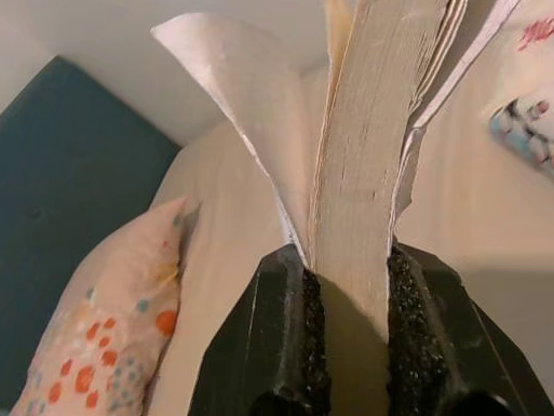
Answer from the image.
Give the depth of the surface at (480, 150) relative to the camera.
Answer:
499 millimeters
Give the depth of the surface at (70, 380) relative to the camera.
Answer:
787 millimeters
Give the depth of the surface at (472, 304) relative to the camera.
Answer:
68 millimeters
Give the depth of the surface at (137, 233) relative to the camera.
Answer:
971 millimeters
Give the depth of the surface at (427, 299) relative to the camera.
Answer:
68 millimeters
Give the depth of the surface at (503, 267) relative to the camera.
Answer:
400 millimeters
